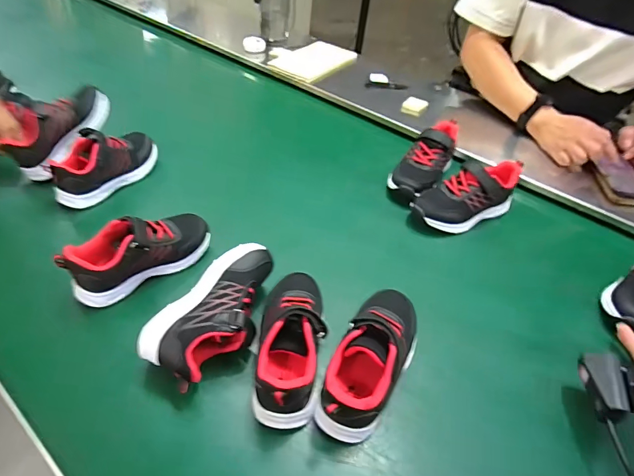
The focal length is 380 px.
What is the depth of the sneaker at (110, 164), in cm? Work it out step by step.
Opposite edges: (56, 199), (155, 143)
Real size across the view ≈ 18.6 cm
Apparent size = √((155 - 56)² + (199 - 143)²) = 114 px
Depth = focal length · real size / apparent size = 380 · 18.6 / 114 = 62.0 cm
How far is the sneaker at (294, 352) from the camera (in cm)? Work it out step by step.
Opposite edges: (300, 272), (279, 429)
Real size across the view ≈ 17.9 cm
Apparent size = √((300 - 279)² + (429 - 272)²) = 158 px
Depth = focal length · real size / apparent size = 380 · 17.9 / 158 = 43.1 cm
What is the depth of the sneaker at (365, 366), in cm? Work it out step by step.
Opposite edges: (404, 294), (328, 436)
Real size across the view ≈ 17.7 cm
Apparent size = √((404 - 328)² + (436 - 294)²) = 161 px
Depth = focal length · real size / apparent size = 380 · 17.7 / 161 = 41.8 cm
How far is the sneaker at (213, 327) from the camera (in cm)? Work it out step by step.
Opposite edges: (147, 362), (268, 249)
Real size across the view ≈ 19.2 cm
Apparent size = √((268 - 147)² + (362 - 249)²) = 166 px
Depth = focal length · real size / apparent size = 380 · 19.2 / 166 = 44.0 cm
